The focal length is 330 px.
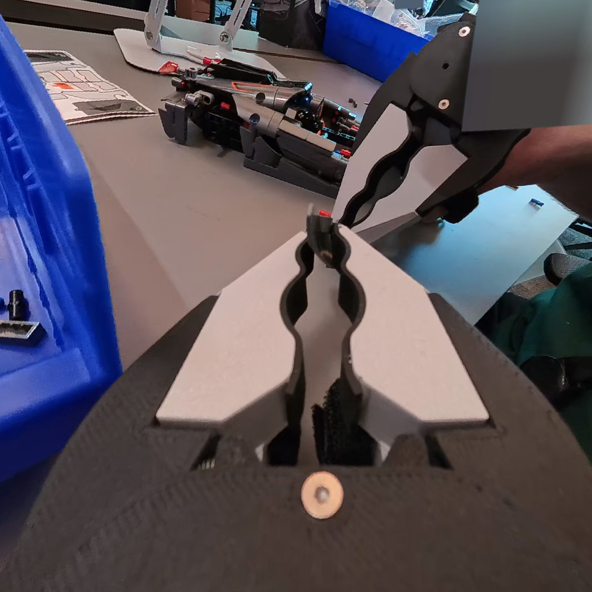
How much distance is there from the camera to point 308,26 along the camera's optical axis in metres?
0.68

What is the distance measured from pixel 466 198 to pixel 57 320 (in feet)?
0.72

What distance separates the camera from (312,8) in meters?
0.66

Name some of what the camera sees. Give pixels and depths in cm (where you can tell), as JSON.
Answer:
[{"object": "partly built model", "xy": [263, 126], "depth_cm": 26.1}, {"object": "book stand", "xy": [203, 10]}, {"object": "printed sheet", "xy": [87, 87], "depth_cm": 32.1}, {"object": "blue bin", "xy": [15, 254], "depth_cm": 17.5}]

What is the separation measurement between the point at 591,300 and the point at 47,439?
0.27 metres

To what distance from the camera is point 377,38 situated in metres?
0.63

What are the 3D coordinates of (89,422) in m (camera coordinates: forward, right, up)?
(0.069, -0.038, -0.023)

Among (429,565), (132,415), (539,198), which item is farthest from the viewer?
(539,198)

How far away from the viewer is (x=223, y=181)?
0.872 ft

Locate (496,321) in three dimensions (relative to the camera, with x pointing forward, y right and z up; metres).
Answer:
(0.270, 0.171, -0.020)

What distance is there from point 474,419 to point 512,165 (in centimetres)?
21.5

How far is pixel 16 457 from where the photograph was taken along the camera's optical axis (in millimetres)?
95

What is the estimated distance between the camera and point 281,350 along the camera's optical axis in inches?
3.14

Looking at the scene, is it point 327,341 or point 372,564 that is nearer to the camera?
point 372,564

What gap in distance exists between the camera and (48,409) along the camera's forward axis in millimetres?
90

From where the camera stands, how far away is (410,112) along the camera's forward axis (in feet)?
0.64

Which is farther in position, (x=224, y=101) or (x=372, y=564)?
(x=224, y=101)

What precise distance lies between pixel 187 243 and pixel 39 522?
6.72 inches
